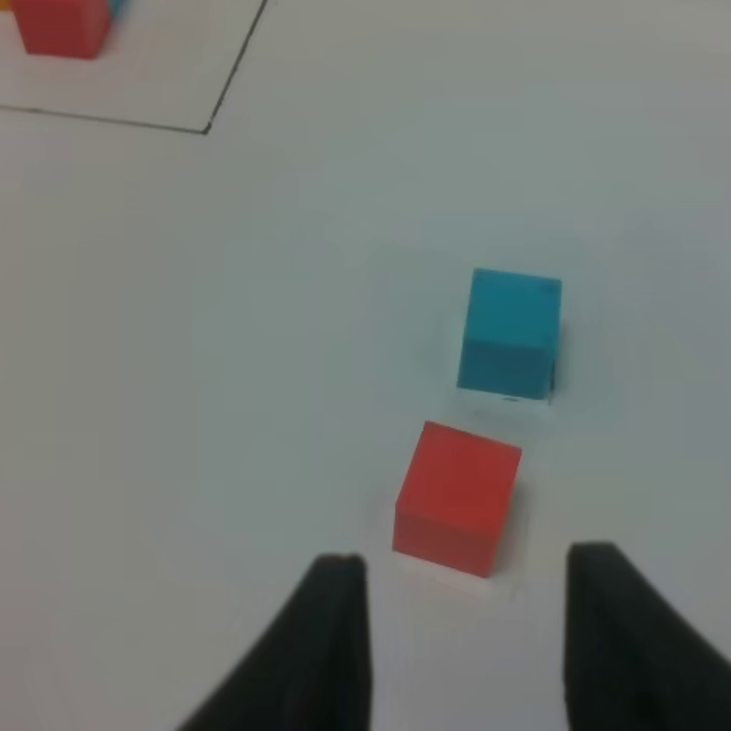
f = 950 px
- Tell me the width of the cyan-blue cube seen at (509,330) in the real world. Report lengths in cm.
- Around 4.2 cm across.
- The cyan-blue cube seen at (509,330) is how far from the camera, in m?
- Estimated at 0.411 m.
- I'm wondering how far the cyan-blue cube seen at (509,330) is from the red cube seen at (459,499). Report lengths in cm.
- About 8.5 cm.
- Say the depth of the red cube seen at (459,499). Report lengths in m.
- The red cube seen at (459,499) sits about 0.363 m away.
